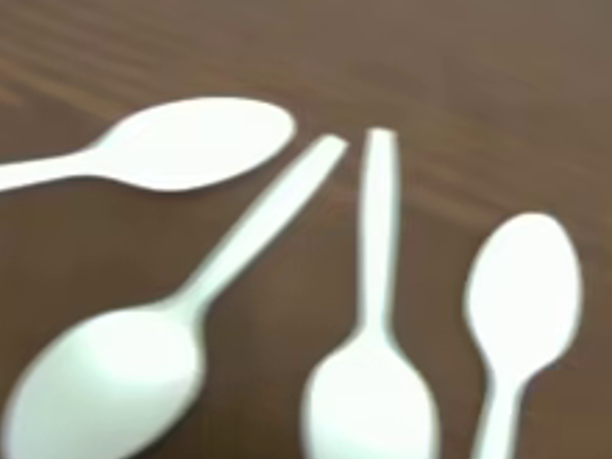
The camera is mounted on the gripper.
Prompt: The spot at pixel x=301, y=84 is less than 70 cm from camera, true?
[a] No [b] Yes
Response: [b] Yes

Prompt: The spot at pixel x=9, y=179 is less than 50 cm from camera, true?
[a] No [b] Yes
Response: [b] Yes

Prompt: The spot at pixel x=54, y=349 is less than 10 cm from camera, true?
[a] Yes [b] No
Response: [b] No

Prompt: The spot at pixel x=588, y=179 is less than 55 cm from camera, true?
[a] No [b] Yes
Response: [b] Yes

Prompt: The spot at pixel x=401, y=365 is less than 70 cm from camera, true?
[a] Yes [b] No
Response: [a] Yes

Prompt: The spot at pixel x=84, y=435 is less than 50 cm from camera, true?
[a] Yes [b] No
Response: [a] Yes

